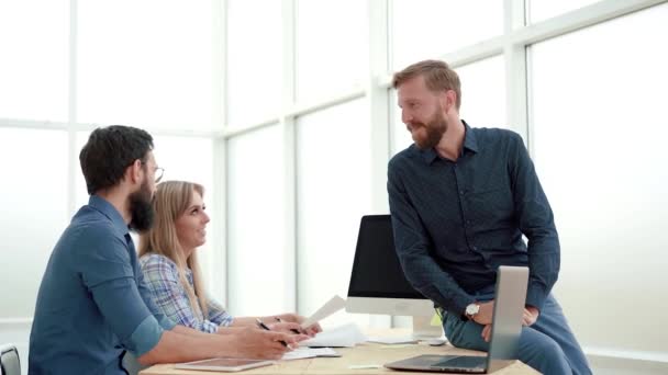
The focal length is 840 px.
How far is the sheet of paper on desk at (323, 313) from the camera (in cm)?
262.7
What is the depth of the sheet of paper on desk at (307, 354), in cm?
254.0
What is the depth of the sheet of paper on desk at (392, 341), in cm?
306.8
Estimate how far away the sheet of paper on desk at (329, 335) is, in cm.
279.7
